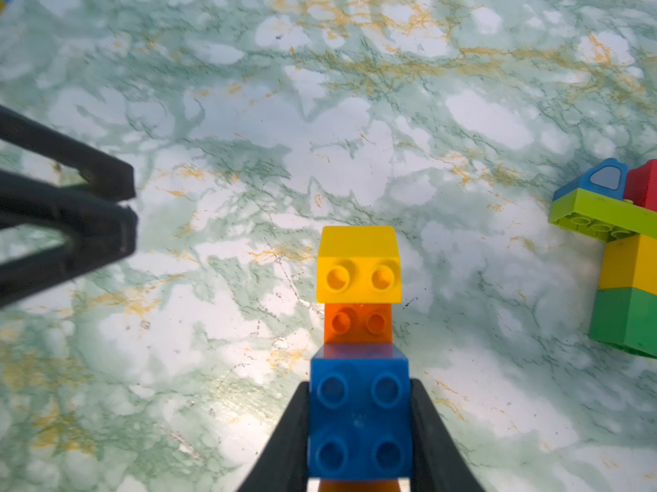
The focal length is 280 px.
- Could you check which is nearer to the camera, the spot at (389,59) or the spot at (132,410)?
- That's the spot at (132,410).
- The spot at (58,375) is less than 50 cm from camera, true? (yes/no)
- Yes
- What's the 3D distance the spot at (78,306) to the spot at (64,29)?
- Estimated: 29.4 cm.
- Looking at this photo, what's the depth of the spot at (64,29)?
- Around 32.7 cm.
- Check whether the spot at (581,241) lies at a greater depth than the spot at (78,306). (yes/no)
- No
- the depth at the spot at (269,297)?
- Roughly 23.9 cm.
